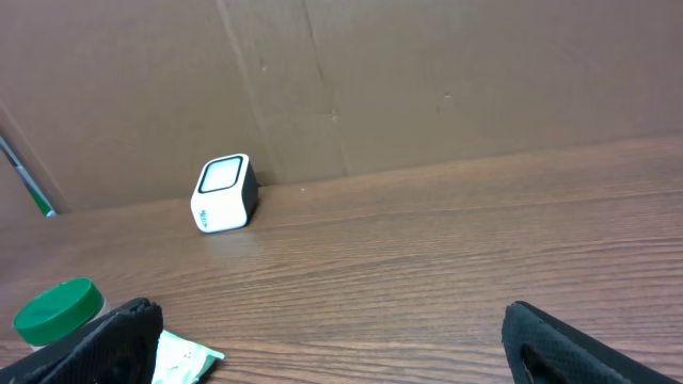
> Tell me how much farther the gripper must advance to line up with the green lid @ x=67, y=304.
17 cm
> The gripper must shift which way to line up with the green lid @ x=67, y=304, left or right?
left
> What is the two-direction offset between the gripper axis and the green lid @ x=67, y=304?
left by 26 cm, down by 16 cm
